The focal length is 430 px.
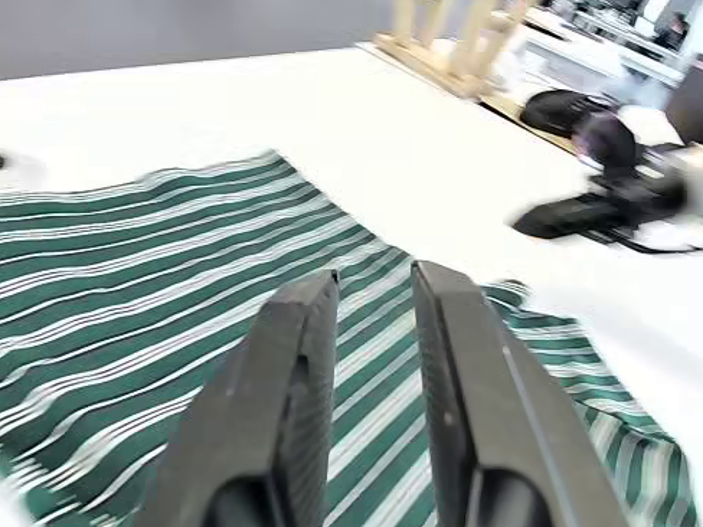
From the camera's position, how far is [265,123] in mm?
515

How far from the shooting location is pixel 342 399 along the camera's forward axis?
26.5 cm

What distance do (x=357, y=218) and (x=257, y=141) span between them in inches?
5.96

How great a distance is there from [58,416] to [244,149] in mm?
318

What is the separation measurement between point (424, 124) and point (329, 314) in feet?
2.098

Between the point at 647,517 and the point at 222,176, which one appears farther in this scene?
the point at 222,176

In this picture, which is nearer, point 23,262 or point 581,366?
point 23,262

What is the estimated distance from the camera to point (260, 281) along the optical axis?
318 millimetres

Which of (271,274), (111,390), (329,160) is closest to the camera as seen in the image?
(111,390)

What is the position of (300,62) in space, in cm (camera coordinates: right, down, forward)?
(-8.3, -32.4, 69.7)

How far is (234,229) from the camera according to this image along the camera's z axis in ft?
1.157

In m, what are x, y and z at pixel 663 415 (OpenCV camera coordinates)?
(0.245, 0.120, 0.355)

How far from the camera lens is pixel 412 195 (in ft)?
1.624

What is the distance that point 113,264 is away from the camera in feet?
0.938

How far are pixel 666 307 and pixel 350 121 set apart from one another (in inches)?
16.89

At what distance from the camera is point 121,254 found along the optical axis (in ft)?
0.968

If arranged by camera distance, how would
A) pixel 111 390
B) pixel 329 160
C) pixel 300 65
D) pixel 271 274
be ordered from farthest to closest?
pixel 300 65 → pixel 329 160 → pixel 271 274 → pixel 111 390

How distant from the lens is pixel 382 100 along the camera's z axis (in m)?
0.694

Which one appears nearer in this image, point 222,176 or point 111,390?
point 111,390

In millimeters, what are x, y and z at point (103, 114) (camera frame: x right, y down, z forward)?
(-242, -145, 414)

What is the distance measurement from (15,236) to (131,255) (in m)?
0.070

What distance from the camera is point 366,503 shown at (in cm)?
22.9

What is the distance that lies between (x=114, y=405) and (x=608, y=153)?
1.476 ft
